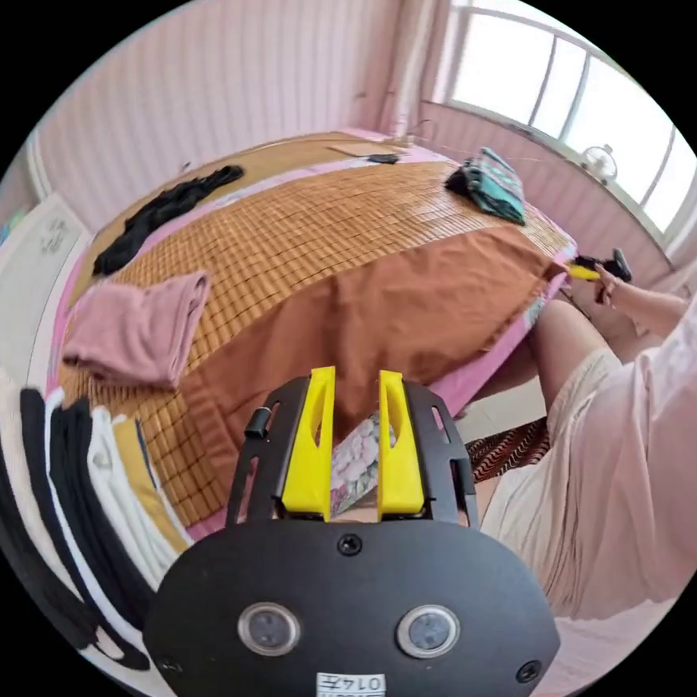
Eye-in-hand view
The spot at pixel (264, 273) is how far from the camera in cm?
48.5 cm
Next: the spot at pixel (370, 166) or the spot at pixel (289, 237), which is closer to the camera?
The spot at pixel (289, 237)
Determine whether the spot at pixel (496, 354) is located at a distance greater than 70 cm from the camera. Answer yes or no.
No
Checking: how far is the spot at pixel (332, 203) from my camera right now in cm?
65.5 cm
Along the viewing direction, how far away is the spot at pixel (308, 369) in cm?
31.7 cm
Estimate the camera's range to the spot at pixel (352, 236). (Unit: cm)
56.4 cm
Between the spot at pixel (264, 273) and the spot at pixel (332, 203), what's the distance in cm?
37.3 cm
